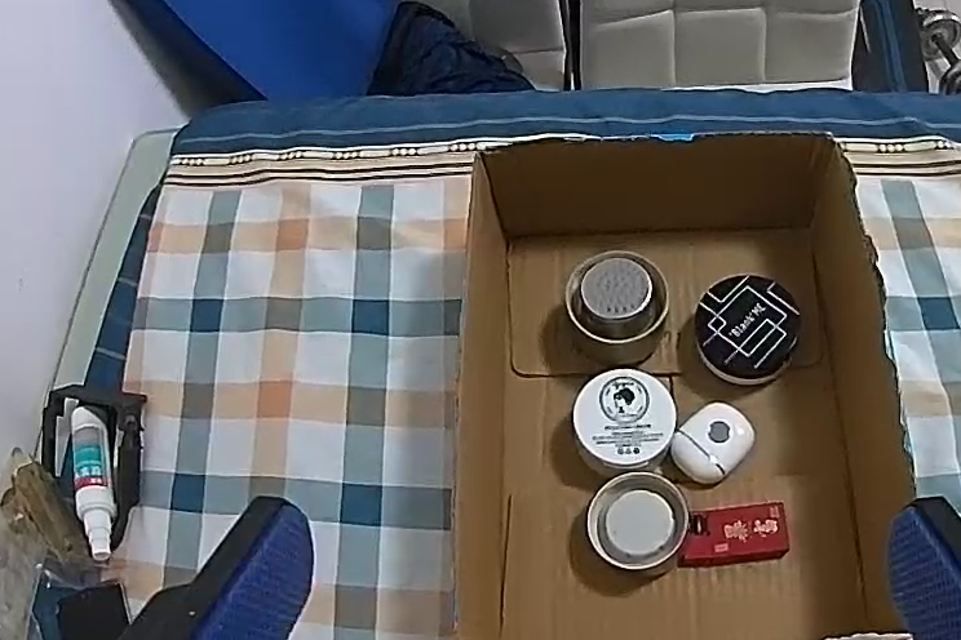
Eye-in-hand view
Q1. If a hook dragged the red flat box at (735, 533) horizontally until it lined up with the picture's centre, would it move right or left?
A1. Left.

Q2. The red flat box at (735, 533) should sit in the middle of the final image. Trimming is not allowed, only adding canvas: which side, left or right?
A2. Right.

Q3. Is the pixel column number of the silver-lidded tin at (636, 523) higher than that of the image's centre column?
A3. Yes.

